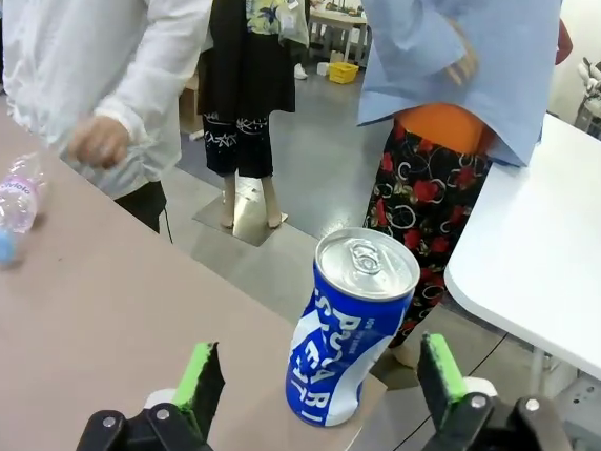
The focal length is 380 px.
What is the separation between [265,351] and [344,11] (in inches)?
174.13

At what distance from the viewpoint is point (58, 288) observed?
0.290 metres

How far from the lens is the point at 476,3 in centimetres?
47.0

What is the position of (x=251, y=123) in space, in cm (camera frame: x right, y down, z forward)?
(-19.9, -41.3, 148.8)

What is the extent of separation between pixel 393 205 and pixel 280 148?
1.839m

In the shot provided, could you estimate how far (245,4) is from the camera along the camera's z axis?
115.3 centimetres

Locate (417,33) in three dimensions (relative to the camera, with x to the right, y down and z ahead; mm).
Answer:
(155, -260, 448)

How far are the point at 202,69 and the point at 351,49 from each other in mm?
3067

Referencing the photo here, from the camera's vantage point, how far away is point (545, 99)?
0.527 m

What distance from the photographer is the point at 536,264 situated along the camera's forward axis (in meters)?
0.400

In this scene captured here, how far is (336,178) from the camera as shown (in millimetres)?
2280

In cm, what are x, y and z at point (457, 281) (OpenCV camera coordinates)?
(16.0, 5.6, 36.1)

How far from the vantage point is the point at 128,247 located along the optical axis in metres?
0.345

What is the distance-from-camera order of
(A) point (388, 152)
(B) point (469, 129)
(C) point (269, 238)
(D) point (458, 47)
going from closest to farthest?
(D) point (458, 47)
(B) point (469, 129)
(A) point (388, 152)
(C) point (269, 238)

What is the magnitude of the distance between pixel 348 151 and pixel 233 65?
1433 millimetres

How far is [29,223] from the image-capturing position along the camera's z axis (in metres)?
0.331

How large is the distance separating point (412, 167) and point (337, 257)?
0.562m

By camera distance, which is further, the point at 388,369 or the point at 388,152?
the point at 388,369

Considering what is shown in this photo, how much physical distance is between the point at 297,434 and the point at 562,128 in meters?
1.217

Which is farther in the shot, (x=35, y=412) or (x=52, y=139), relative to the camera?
(x=52, y=139)

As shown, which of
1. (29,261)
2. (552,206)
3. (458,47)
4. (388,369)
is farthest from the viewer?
(388,369)

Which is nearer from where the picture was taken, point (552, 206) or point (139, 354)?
point (139, 354)

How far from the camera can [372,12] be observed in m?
0.449
